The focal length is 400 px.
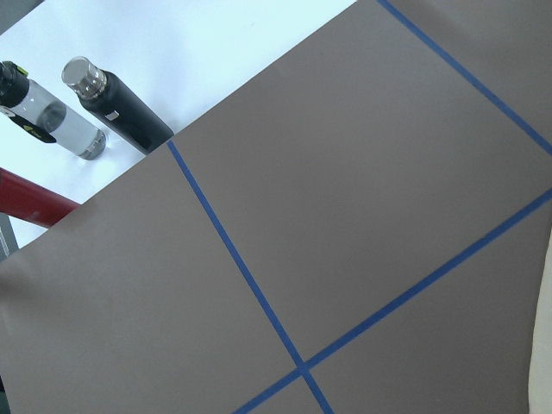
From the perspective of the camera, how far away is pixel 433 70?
56.5 cm

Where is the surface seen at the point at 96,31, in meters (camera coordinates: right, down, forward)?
(-0.423, -0.417, 0.938)

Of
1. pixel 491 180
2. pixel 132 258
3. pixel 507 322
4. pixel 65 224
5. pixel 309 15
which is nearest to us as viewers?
pixel 507 322

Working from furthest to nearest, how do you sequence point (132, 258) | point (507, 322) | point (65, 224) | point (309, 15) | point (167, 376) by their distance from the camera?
point (309, 15)
point (65, 224)
point (132, 258)
point (167, 376)
point (507, 322)

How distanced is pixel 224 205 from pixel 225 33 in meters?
0.435

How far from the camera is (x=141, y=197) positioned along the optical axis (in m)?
0.632

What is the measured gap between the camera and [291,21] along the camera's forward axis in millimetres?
793

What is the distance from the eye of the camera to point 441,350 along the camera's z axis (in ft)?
1.489

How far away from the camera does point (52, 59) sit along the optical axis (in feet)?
3.118

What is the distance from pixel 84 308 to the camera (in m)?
0.597

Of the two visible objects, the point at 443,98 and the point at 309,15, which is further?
the point at 309,15

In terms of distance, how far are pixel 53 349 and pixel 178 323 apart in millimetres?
204

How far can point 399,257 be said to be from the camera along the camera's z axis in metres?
0.498

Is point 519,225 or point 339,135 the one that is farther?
point 339,135

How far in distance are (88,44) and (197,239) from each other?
0.640 meters

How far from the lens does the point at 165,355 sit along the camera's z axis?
54.0 centimetres

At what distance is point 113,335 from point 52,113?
0.397 m

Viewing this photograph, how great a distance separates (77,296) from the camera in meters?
0.607

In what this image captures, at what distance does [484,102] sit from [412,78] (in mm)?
100

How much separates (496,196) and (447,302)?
0.144 m

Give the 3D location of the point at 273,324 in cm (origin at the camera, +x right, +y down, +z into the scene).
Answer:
(-0.3, 14.8, 51.4)

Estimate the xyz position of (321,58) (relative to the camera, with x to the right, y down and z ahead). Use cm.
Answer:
(6.9, -23.4, 62.2)
